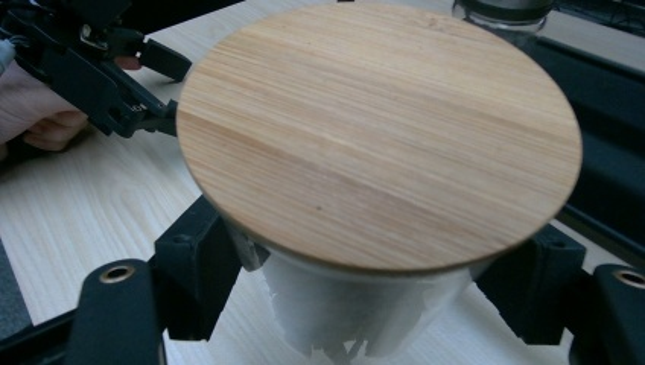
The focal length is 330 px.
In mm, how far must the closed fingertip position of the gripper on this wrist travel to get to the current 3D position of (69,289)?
179

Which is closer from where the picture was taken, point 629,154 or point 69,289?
point 69,289

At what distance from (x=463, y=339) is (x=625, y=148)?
0.203 metres

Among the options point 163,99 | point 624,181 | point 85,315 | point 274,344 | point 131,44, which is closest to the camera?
point 85,315

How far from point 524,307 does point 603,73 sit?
35.3 centimetres

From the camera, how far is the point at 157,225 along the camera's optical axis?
216 millimetres

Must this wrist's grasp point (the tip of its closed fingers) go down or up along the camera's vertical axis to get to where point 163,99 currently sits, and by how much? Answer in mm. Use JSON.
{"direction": "up", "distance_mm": 85}

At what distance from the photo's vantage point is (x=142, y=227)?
215mm

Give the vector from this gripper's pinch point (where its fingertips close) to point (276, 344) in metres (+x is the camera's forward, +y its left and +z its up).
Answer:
(0.059, 0.032, -0.075)

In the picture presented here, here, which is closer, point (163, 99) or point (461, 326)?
point (461, 326)

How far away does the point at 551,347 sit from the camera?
0.561 feet

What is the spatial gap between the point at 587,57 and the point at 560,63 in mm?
34

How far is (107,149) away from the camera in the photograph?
10.23 inches

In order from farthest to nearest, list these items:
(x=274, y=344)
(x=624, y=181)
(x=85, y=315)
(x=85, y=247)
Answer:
(x=624, y=181), (x=85, y=247), (x=274, y=344), (x=85, y=315)

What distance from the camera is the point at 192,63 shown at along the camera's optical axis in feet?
1.018

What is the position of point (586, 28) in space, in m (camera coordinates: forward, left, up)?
(0.399, -0.323, 0.189)

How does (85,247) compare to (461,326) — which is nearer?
(461,326)

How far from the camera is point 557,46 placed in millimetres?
337

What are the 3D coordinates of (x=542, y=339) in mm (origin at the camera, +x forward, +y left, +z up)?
(70, -47, -33)

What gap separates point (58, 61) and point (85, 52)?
16mm

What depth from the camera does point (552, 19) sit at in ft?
1.361

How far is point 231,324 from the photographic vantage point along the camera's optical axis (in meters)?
0.177

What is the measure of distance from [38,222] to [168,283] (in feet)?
0.708

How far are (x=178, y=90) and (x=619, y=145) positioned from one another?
1.217ft

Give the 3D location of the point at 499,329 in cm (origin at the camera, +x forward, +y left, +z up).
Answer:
(17.7, -9.6, -7.9)

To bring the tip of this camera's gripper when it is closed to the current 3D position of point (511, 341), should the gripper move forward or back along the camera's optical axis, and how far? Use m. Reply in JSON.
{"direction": "forward", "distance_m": 0.060}

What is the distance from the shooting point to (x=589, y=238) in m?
0.210
